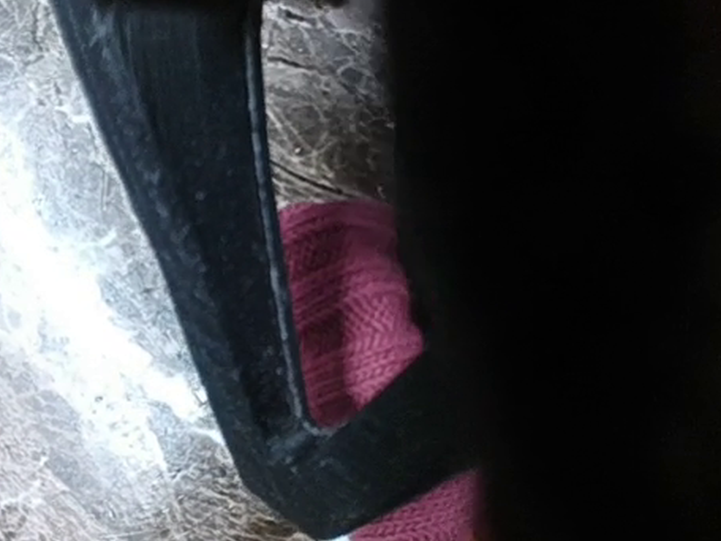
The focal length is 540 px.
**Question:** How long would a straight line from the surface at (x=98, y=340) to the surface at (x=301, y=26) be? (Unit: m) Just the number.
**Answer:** 0.065

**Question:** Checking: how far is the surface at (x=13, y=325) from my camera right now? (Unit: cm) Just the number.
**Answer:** 8.5

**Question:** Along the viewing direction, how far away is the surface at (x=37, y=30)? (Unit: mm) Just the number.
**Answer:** 79

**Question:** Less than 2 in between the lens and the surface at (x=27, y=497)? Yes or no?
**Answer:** no

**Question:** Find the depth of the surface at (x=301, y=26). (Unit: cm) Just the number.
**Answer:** 8.7

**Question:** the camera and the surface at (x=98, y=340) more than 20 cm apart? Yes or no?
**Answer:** no

